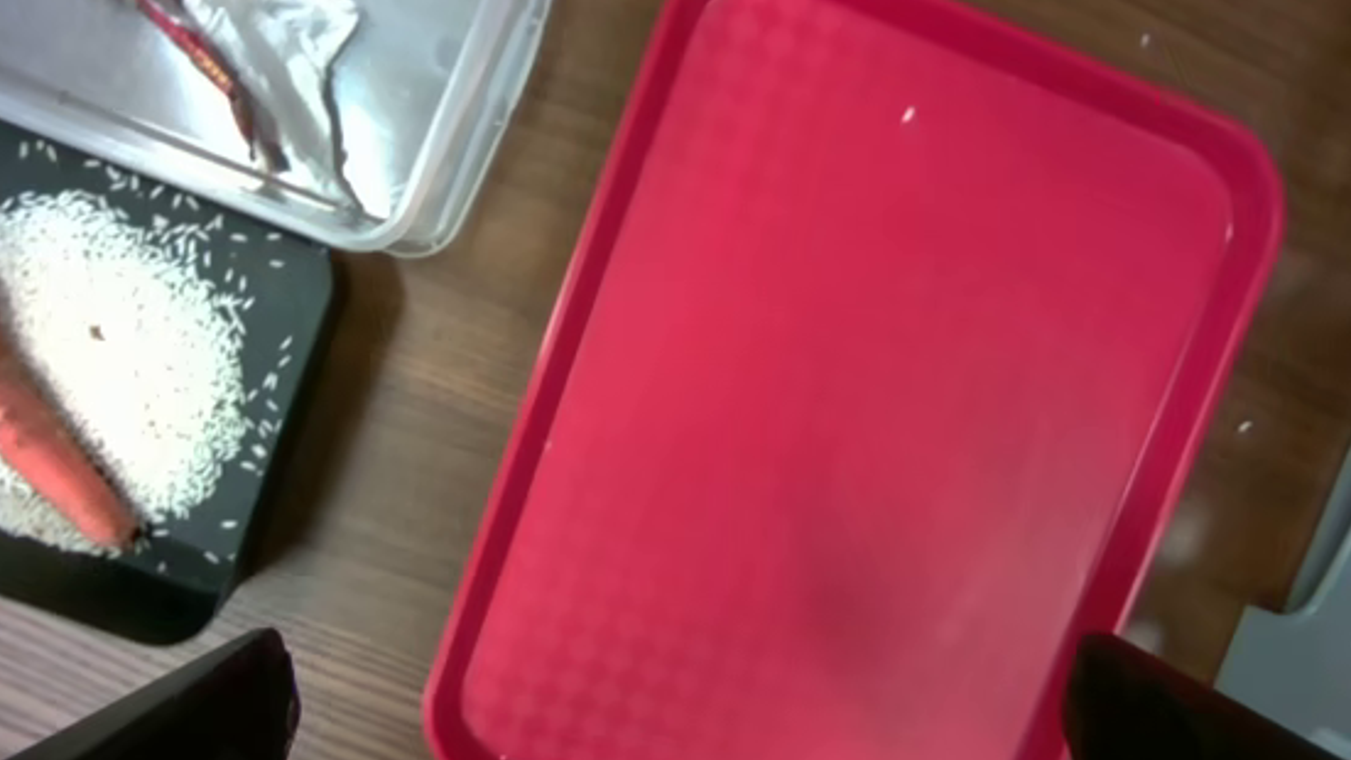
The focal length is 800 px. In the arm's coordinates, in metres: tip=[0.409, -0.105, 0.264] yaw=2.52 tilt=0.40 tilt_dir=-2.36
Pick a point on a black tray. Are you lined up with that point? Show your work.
Black tray: at (148, 596)
Spot straight below the gripper: (640, 429)
Offset right in the picture ≈ -0.213 m
Offset up in the picture ≈ -0.073 m
Picture right, in the arm's axes = (cos(yaw), sin(yaw)) = (cos(2.52), sin(2.52)) = (-0.813, 0.582)
Picture up, in the arm's axes = (-sin(yaw), cos(yaw)) = (-0.582, -0.813)
Move = offset right × picture right + offset up × picture up = -0.213 × (-0.813, 0.582) + (-0.073) × (-0.582, -0.813) = (0.216, -0.065) m
Target = tip + move = (0.409, -0.105) + (0.216, -0.065) = (0.625, -0.170) m
Distance to move = √(0.216² + (-0.065)²) = 0.226 m
Lined up (within 0.02 m)? 0.226 ≥ 0.02, so no
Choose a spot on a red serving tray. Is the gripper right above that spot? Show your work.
Red serving tray: at (925, 251)
Spot straight below the gripper: (640, 429)
Offset right in the picture ≈ 0.130 m
Offset up in the picture ≈ 0.083 m
Picture right, in the arm's axes = (cos(yaw), sin(yaw)) = (cos(2.52), sin(2.52)) = (-0.813, 0.582)
Picture up, in the arm's axes = (-sin(yaw), cos(yaw)) = (-0.582, -0.813)
Move = offset right × picture right + offset up × picture up = 0.130 × (-0.813, 0.582) + 0.083 × (-0.582, -0.813) = (-0.154, 0.008) m
Target = tip + move = (0.409, -0.105) + (-0.154, 0.008) = (0.255, -0.097) m
Distance to move = √((-0.154)² + 0.008²) = 0.154 m
Lined up (within 0.02 m)? 0.154 ≥ 0.02, so no
